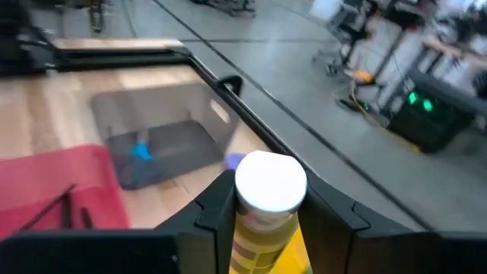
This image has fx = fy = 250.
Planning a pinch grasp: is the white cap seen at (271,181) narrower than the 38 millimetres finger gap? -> yep
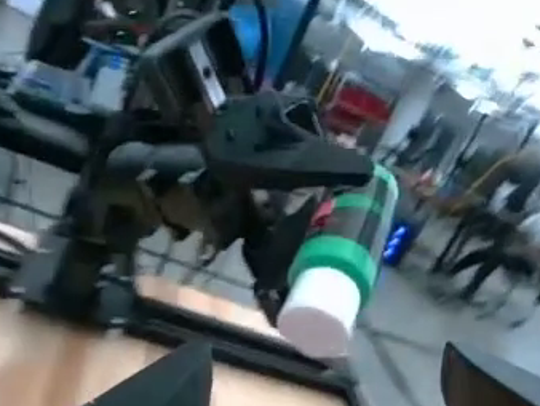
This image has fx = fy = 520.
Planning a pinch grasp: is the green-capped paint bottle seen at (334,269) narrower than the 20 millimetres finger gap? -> nope
